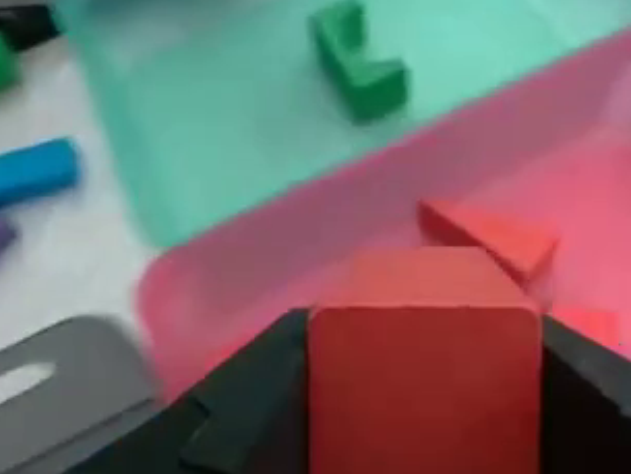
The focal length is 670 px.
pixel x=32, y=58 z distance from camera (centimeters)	42.9
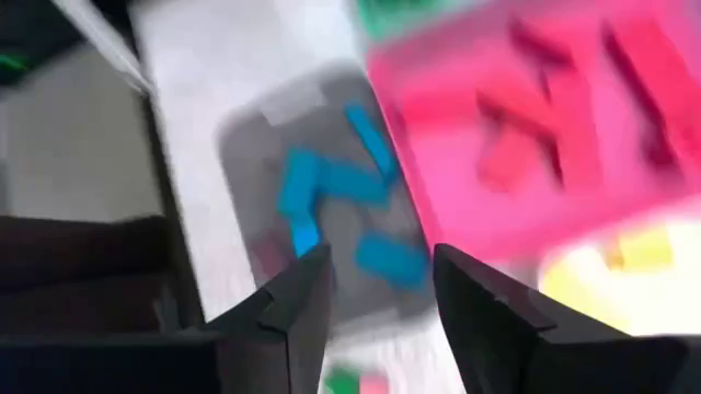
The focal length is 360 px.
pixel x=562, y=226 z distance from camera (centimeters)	28.9
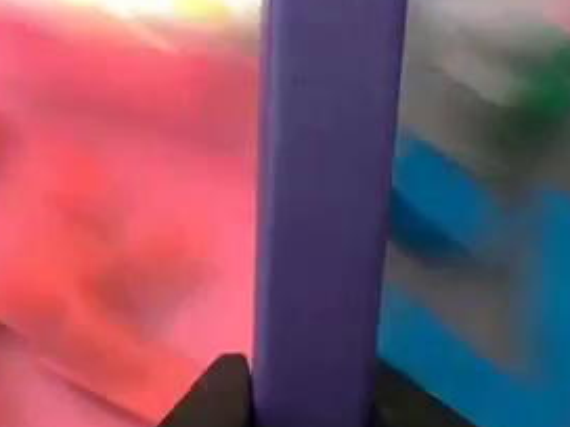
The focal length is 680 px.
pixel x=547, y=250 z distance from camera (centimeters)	32.7
